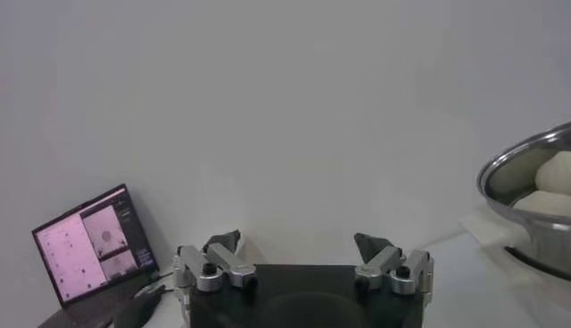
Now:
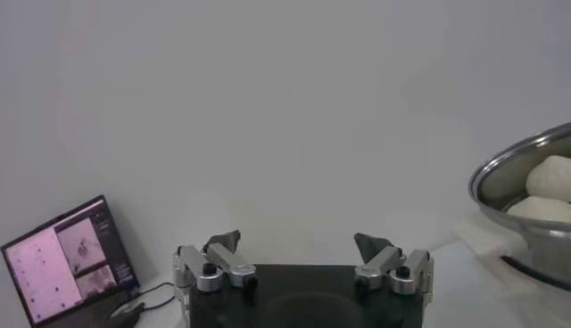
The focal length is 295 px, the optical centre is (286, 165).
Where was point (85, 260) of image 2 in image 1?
[108, 245]
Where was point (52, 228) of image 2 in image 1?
[78, 214]
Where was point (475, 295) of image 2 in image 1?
[482, 285]
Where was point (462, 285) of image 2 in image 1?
[469, 275]
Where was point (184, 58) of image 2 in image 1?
[201, 52]
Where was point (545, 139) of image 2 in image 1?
[555, 135]
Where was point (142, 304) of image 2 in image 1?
[162, 286]
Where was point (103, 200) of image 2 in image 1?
[124, 188]
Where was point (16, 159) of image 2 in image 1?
[44, 149]
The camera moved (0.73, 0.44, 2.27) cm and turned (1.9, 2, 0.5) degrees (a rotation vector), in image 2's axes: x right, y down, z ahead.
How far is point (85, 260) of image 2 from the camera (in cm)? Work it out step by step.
Same point in image 1: (108, 245)
Lens distortion: small
Without the rotation = (108, 245) rotated by (-1.9, -2, -0.5) degrees = (93, 259)
Parallax in x = 93 - 85 = 8 px, too small to triangulate
Estimated depth: about 74.7 cm
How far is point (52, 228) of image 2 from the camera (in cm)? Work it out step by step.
Same point in image 1: (78, 214)
Lens distortion: small
Without the rotation = (78, 214) rotated by (-1.9, -2, -0.5) degrees = (61, 227)
Parallax in x = 61 - 52 = 9 px, too small to triangulate
Estimated depth: about 75.8 cm
